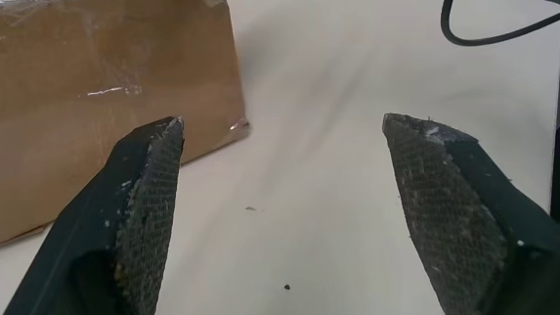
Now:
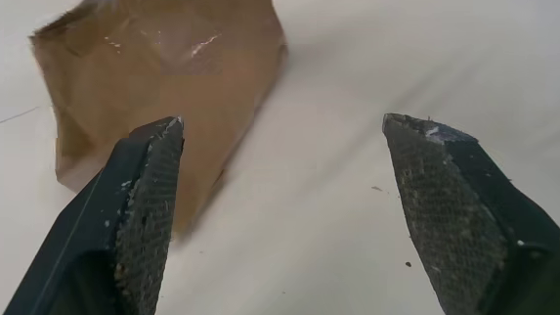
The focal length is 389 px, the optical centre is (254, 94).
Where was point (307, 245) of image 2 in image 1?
[180, 292]
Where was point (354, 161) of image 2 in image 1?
[226, 182]
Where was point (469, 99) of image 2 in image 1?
[334, 91]
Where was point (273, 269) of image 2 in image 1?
out of view
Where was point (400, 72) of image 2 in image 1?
[268, 74]
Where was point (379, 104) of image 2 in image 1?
[249, 112]
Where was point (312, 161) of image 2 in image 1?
[182, 192]
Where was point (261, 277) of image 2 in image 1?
out of view
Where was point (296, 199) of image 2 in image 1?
hidden
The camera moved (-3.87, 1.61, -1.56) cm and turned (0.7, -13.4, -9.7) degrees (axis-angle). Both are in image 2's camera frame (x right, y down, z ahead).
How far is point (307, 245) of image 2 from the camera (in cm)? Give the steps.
In image 1: (180, 292)
Lens distortion: small
Corrected for the turn = (180, 292) rotated by (-0.7, 13.4, 9.7) degrees = (239, 285)
Disparity in x = 239 − 307 = -68 px
Pixels from centre = 239 − 254 = -15 px
Depth = (focal length × move right − pixels from centre × move ahead) ÷ disparity = (389 × (-3.87) − (-15) × (-1.56)) ÷ (-68) = (-1505.43 − 23.4) ÷ (-68) = -1528.83 ÷ (-68) = 22.5 cm
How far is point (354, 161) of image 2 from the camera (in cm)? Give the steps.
In image 1: (226, 182)
Lens distortion: small
Corrected for the turn = (226, 182) rotated by (-0.7, 13.4, 9.7) degrees = (302, 189)
Disparity in x = 302 − 354 = -52 px
Pixels from centre = 302 − 254 = 48 px
Depth = (focal length × move right − pixels from centre × move ahead) ÷ disparity = (389 × (-3.87) − 48 × (-1.56)) ÷ (-52) = (-1505.43 − (-74.88)) ÷ (-52) = -1430.55 ÷ (-52) = 27.5 cm
